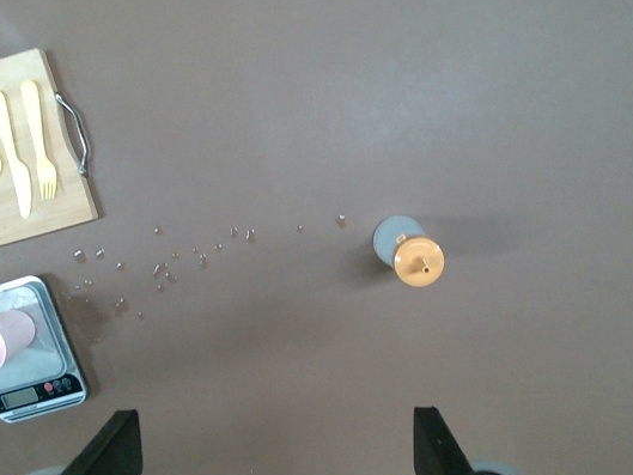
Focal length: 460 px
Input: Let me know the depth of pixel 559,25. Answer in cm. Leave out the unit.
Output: 60.7
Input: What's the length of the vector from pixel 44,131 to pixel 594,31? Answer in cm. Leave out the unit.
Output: 74.7
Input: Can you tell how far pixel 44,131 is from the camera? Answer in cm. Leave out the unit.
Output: 63.3
